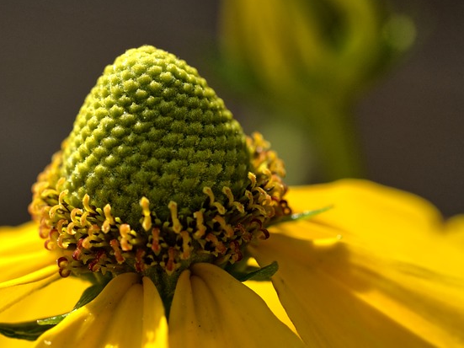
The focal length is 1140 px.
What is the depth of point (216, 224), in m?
0.100
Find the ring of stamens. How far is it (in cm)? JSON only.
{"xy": [155, 234], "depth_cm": 9.7}
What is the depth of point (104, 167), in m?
0.100
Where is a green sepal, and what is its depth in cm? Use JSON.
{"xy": [48, 322], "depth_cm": 9.6}
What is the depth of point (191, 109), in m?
0.102
